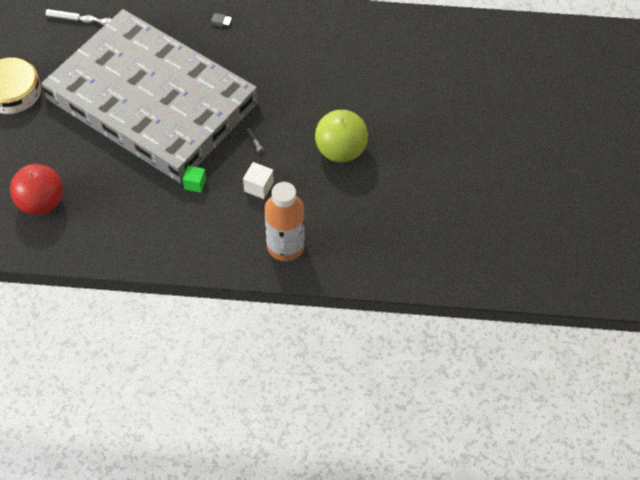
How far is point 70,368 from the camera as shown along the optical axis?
2304 mm

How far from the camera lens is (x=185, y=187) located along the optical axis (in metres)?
1.573

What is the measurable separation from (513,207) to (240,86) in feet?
1.418

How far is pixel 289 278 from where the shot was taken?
1502mm

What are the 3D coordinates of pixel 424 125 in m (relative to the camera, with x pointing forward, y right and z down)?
(1.639, 0.154, -0.169)

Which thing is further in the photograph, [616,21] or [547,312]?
[616,21]

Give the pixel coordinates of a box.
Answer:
(151, 94)

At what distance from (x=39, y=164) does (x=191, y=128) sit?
217mm

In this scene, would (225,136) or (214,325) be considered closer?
(225,136)

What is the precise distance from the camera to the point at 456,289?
1496 mm

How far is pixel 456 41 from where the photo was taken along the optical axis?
172.4 centimetres

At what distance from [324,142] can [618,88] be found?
46.9 cm

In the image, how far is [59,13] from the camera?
1.732 meters

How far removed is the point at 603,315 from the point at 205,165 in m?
0.592

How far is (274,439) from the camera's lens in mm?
2227

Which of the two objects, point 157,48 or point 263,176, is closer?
point 263,176

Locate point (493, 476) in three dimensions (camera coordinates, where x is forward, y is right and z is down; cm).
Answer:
(219.0, 34.2, 46.6)

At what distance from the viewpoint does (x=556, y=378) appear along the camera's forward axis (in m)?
2.301
